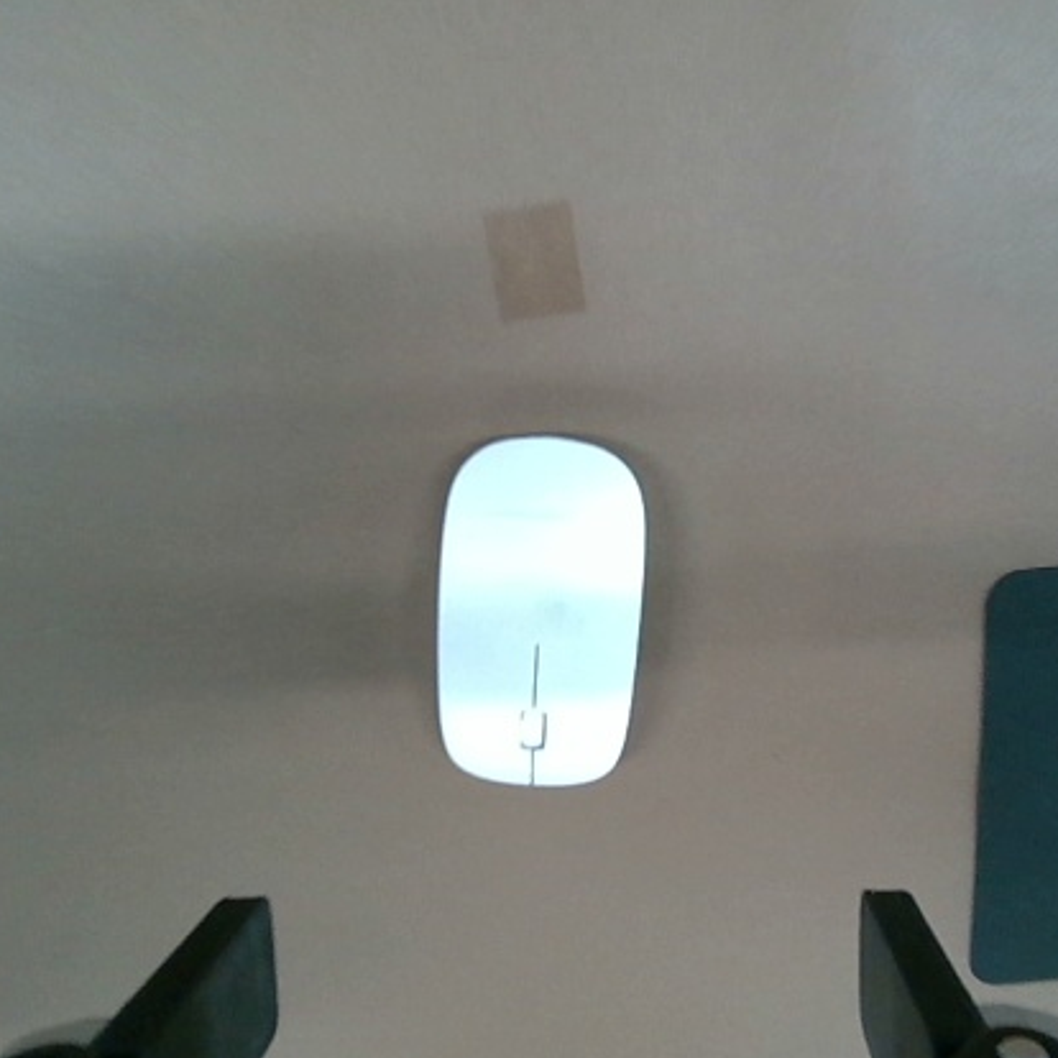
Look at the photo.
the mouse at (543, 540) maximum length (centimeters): 11.1
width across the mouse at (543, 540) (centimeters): 5.9
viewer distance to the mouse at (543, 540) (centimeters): 28.6
